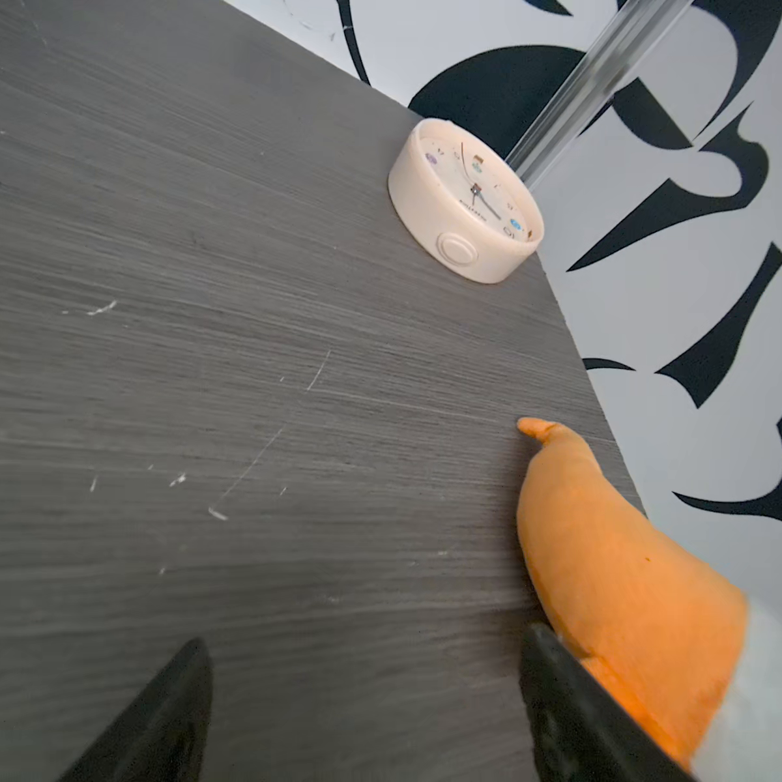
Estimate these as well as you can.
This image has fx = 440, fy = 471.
Aligning the TCP with the orange toy at (x=745, y=693) requires a shift to the right.
Ignoring sideways offset, the orange toy at (x=745, y=693) is ahead of the fingertips along the gripper's axis by 0.020 m.
Getting the fingertips onto the round cream clock at (x=463, y=202) requires moving 0.053 m right, 0.062 m up and 0.262 m forward.
In the camera picture, the jaws need to travel toward the orange toy at (x=745, y=693) by going down.
